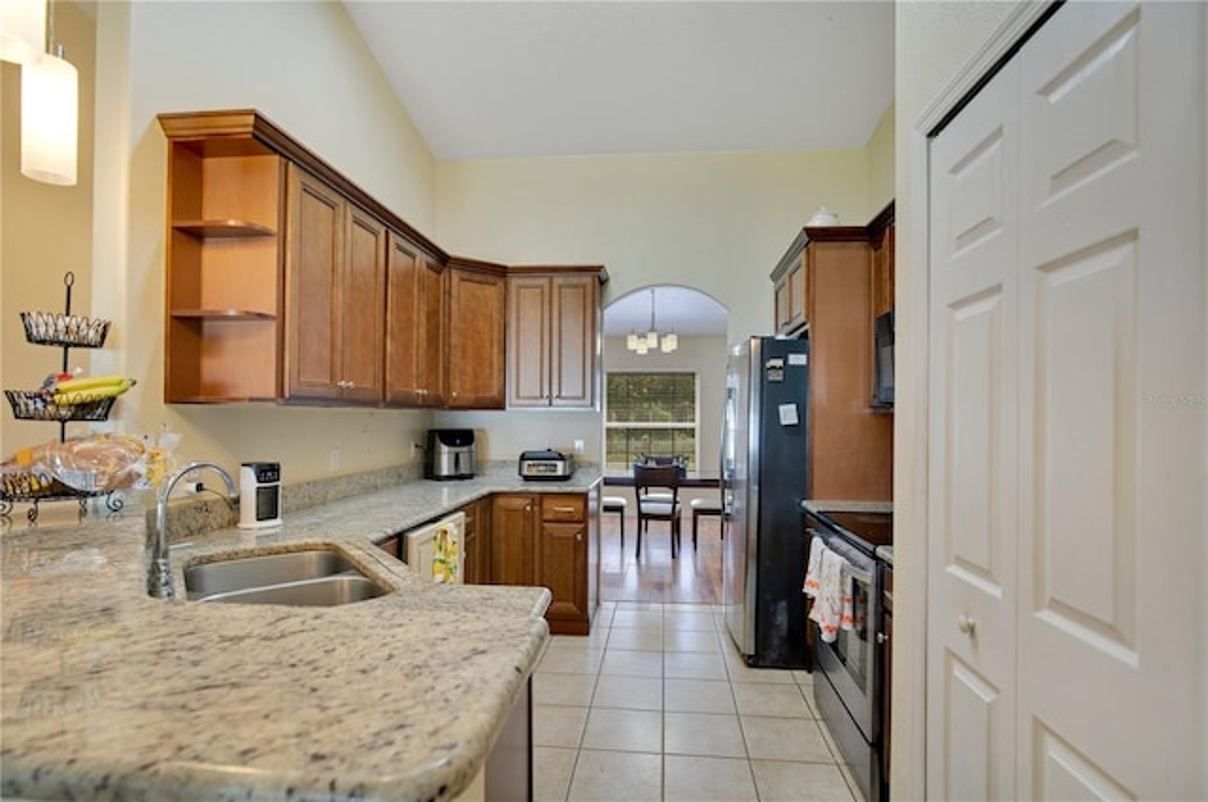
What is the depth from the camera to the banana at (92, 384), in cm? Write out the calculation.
Opposite edges: (53, 387), (129, 379)
True size across the view ≈ 22.4 cm
Size in the image = sqrt((129 - 53)^2 + (387 - 379)^2) = 76 px
Focal length ≈ 560 px
Depth = focal length * true size / size in the image = 560 * 22.4 / 76 = 165.1 cm
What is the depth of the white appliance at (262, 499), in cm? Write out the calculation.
Opposite edges: (260, 461), (259, 528)
True size across the view ≈ 25.7 cm
Size in the image = sqrt((260 - 259)^2 + (528 - 461)^2) = 67 px
Depth = focal length * true size / size in the image = 560 * 25.7 / 67 = 214.8 cm
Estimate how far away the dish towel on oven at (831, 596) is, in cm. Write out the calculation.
Opposite edges: (827, 546), (827, 643)
True size across the view ≈ 39.2 cm
Size in the image = 643 - 546 = 97 px
Depth = focal length * true size / size in the image = 560 * 39.2 / 97 = 226.3 cm
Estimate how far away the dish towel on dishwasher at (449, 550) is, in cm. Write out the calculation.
Opposite edges: (449, 523), (446, 583)
True size across the view ≈ 27.4 cm
Size in the image = sqrt((449 - 446)^2 + (583 - 523)^2) = 60 px
Depth = focal length * true size / size in the image = 560 * 27.4 / 60 = 255.7 cm
